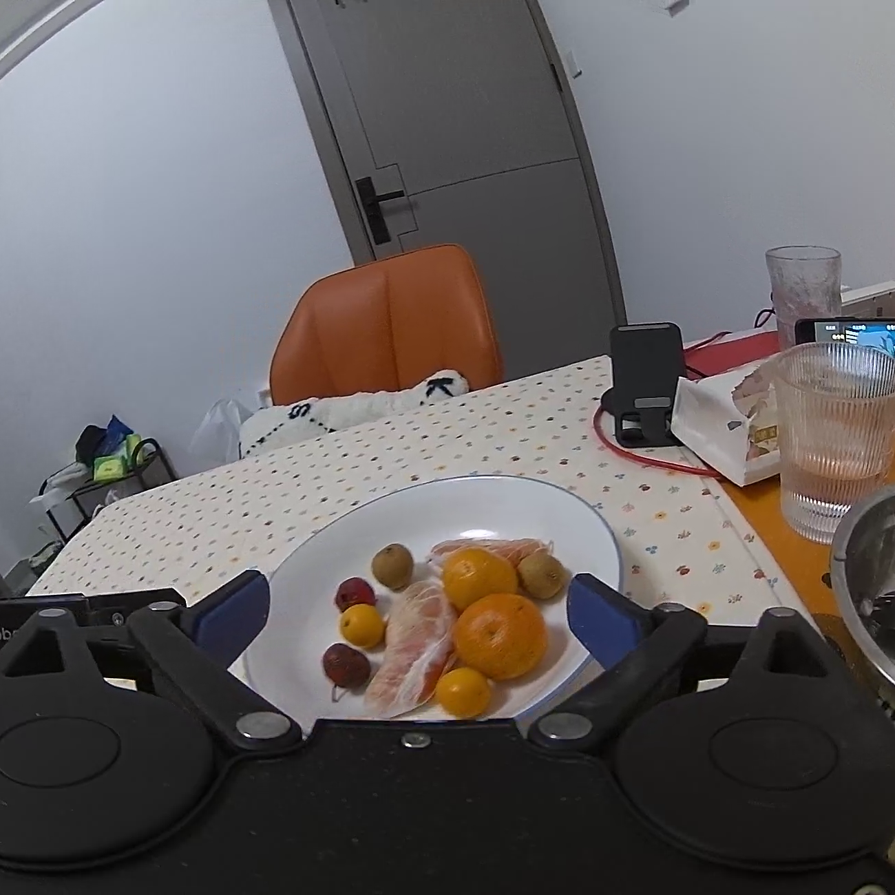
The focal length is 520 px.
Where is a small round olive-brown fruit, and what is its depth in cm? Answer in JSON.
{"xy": [391, 564], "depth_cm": 30.8}
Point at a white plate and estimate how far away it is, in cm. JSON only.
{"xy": [418, 517], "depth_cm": 34.6}
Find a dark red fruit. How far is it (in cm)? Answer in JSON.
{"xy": [345, 666], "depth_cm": 24.5}
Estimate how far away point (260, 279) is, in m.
1.687
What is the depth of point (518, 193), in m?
1.555
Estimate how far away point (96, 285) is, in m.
1.651
